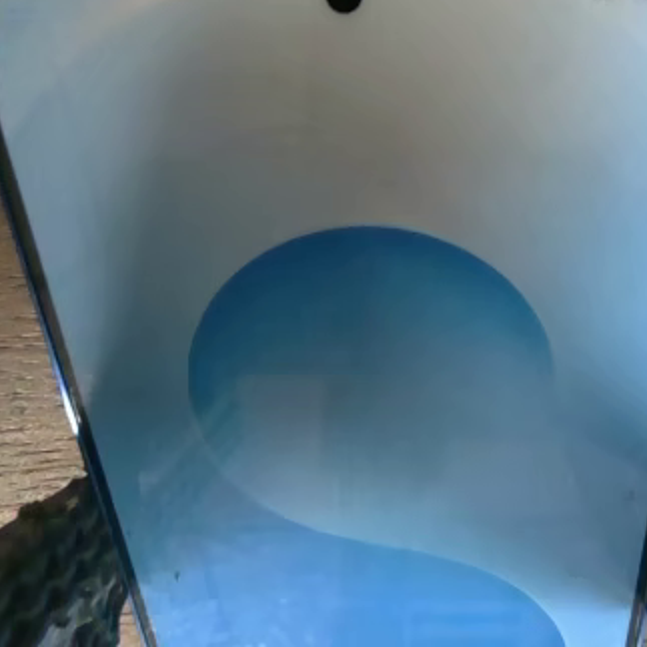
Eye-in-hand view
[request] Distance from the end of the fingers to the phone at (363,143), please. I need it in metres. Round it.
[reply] 0.06m.
